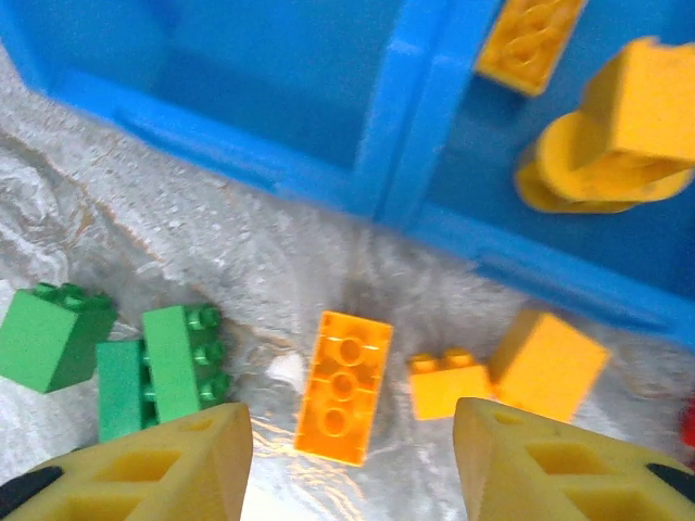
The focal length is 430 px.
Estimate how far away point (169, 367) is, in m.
0.183
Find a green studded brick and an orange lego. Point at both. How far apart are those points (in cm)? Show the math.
Green studded brick: pixel (54, 326), depth ≈ 18.7 cm
Orange lego: pixel (351, 350), depth ≈ 19.2 cm
Offset across the image ≈ 13.2 cm
Depth offset = 19.2 - 18.7 = 0.5 cm
Total distance = √(offset across the image² + depth offset²) = √(13.2² + 0.5²) = 13.2 cm
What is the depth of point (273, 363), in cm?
21.3
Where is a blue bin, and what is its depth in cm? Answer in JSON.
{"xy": [345, 105], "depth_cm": 21.6}
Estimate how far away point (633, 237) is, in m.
0.205
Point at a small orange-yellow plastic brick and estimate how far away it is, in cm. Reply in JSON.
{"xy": [544, 366], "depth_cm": 17.5}
